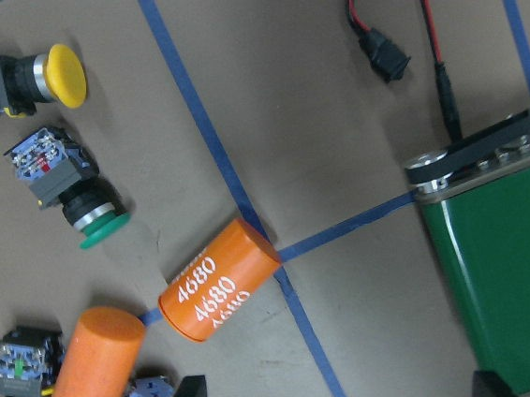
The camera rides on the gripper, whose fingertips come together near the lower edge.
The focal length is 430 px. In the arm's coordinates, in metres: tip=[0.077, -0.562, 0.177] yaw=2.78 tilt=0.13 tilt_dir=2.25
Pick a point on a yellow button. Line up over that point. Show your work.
Yellow button: at (63, 70)
Spot straight below the gripper: (294, 260)
Offset right in the image ≈ -0.142 m
Offset up in the image ≈ 0.138 m
Image right, in the arm's axes = (cos(yaw), sin(yaw)) = (cos(2.78), sin(2.78)) = (-0.935, 0.354)
Image up, in the arm's axes = (-sin(yaw), cos(yaw)) = (-0.354, -0.935)
Move = offset right × image right + offset up × image up = -0.142 × (-0.935, 0.354) + 0.138 × (-0.354, -0.935) = (0.084, -0.179) m
New position = tip + move = (0.077, -0.562) + (0.084, -0.179) = (0.161, -0.741) m
Distance to move = √(0.084² + (-0.179)²) = 0.198 m
Lined up before the move (within 0.02 m)? 0.198 ≥ 0.02, so no
